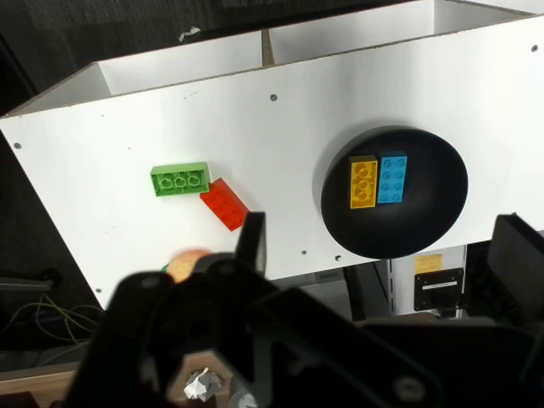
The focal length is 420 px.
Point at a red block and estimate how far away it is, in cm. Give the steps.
Pixel: (225, 205)
Edges: (215, 214), (236, 195)
Size in the image = √((236 − 215)² + (214 − 195)²) = 28 px
True size ≈ 3.6 cm
Distance = focal length × true size ÷ size in the image = 420 × 3.6 ÷ 28 = 54.0 cm
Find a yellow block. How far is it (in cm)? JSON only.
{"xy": [363, 185], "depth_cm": 52.4}
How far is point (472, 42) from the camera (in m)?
0.46
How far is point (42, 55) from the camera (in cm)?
120.1
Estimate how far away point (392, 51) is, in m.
0.46
